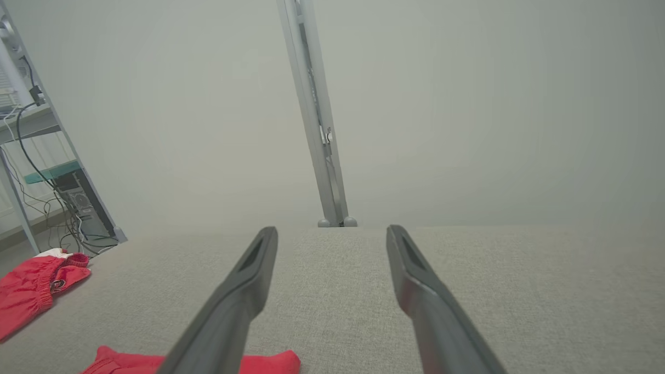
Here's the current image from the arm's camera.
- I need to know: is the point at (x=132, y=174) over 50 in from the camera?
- No
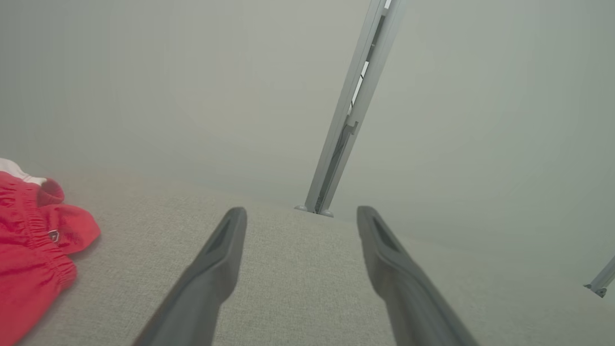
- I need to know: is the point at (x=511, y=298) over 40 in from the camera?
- No
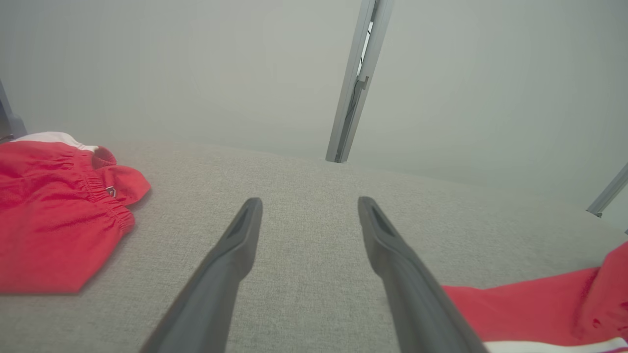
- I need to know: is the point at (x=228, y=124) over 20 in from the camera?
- Yes
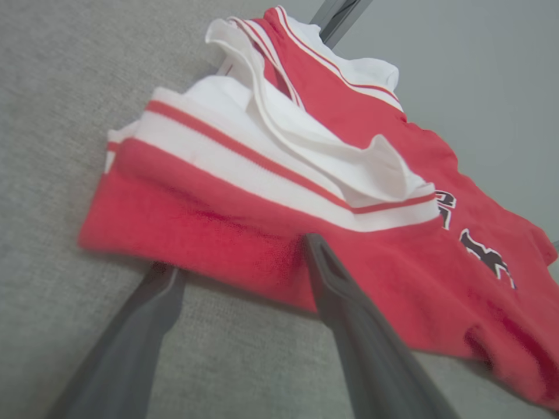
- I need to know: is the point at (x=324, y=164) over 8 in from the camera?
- No
